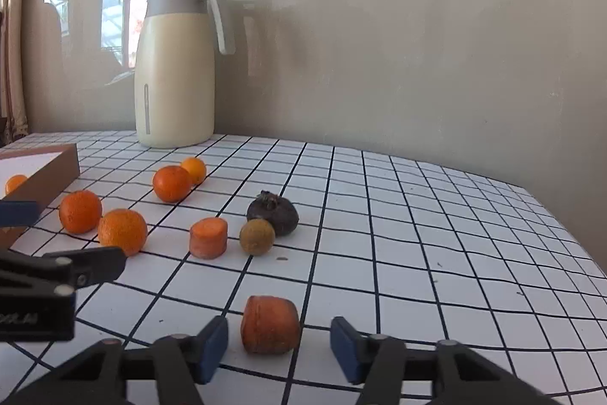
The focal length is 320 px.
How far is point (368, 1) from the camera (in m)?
0.397
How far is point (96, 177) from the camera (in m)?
0.366
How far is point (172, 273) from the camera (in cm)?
21.8
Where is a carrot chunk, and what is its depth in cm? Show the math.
Location: (271, 324)
Edges: (240, 325), (300, 325)
Apparent size = 300 - 240 = 60 px
True size ~ 2.9 cm
Distance = focal length * true size / apparent size = 320 * 2.9 / 60 = 15.5 cm
